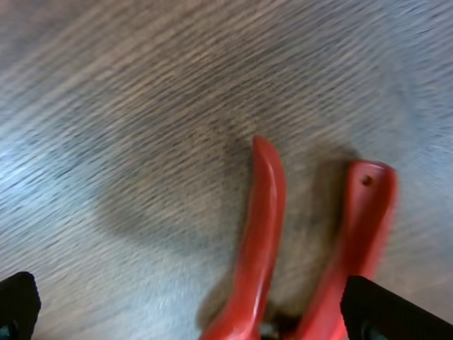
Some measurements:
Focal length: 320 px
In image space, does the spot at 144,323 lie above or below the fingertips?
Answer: Below.
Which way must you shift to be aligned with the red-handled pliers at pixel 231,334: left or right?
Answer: Right.
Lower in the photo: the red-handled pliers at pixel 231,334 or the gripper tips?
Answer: The red-handled pliers at pixel 231,334.
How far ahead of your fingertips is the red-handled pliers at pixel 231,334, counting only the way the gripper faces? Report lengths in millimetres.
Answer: 9 millimetres.
